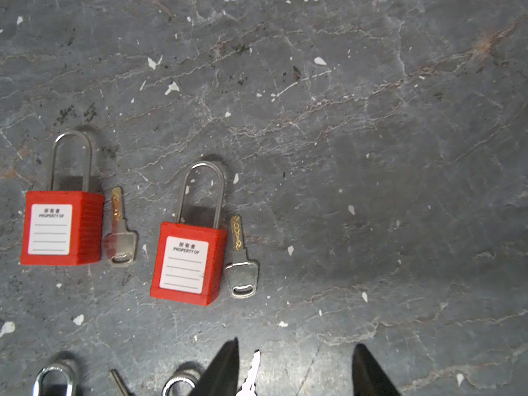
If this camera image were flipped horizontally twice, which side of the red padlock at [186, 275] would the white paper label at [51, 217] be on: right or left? Left.
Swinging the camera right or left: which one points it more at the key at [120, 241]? Left.
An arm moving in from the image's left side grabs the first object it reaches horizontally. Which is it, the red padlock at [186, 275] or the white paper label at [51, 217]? The white paper label.
